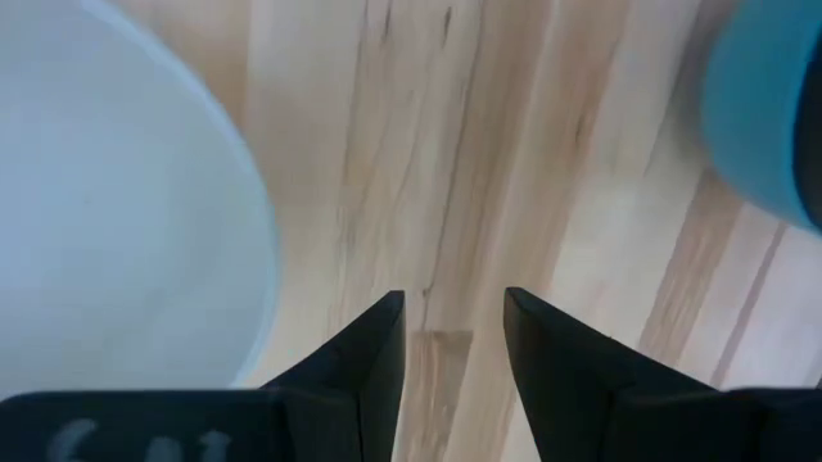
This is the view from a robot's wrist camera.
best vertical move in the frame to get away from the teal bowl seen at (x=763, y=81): down
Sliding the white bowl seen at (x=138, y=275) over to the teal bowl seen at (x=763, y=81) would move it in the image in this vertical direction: up.
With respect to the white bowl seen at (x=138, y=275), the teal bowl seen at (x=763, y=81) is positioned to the right in the frame.
